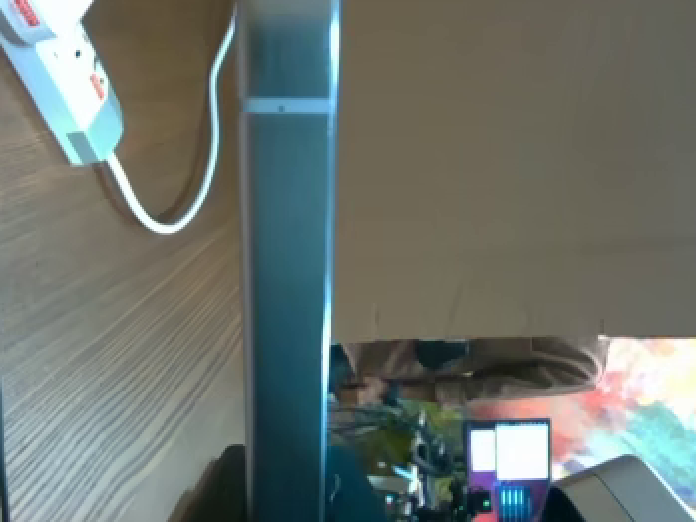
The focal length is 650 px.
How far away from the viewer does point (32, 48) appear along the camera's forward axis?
366 mm

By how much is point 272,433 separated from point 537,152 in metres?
0.778

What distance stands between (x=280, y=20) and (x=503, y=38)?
0.766 metres

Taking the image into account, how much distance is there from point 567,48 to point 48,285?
0.626 m

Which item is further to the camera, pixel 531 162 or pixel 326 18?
pixel 531 162

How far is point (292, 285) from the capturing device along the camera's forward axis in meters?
0.063

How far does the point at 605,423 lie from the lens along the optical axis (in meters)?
3.143

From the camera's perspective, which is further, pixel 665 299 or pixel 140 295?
pixel 665 299

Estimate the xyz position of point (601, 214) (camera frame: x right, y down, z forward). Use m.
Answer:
(0.307, -0.058, 0.816)

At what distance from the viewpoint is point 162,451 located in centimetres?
55.5

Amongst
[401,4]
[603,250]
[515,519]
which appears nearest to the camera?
[401,4]

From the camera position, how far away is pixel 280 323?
6.4cm

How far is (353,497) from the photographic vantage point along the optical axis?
75 mm

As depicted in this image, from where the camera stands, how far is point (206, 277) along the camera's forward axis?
2.117 ft

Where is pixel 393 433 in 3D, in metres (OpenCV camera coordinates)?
(0.124, 0.484, 1.844)

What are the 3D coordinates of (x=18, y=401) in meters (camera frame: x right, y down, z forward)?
(-0.202, 0.086, 0.381)

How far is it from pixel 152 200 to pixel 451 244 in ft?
1.381

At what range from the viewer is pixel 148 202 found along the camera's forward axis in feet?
1.753

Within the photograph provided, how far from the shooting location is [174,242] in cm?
57.8

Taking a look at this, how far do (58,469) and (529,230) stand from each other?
0.610 m

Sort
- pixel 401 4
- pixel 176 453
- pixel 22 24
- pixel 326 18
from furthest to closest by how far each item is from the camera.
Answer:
pixel 401 4
pixel 176 453
pixel 22 24
pixel 326 18

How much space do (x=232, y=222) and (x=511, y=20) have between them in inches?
15.60

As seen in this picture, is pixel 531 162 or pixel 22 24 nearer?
pixel 22 24
